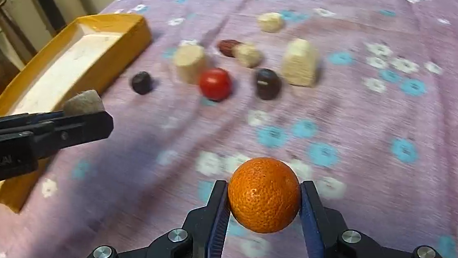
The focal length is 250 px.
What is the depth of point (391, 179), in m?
0.158
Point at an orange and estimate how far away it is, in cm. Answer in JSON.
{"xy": [264, 188], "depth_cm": 10.2}
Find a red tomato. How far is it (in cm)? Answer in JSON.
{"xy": [214, 81], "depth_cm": 21.6}
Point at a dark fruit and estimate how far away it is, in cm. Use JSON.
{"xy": [267, 81], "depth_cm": 21.2}
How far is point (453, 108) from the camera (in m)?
0.184
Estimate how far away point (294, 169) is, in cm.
17.7
